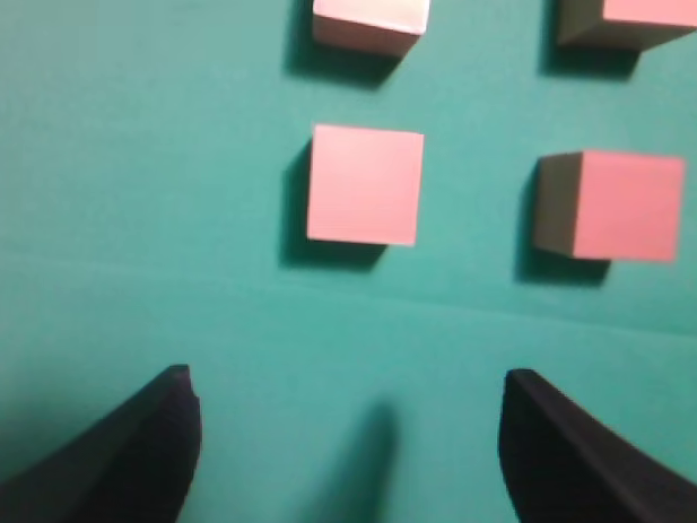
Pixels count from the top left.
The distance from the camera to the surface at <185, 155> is 17.5 centimeters.
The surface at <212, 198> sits 17.8 centimeters from the camera.
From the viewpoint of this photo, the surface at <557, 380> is 19.4 centimeters away.
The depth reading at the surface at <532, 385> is 10.6 centimeters.
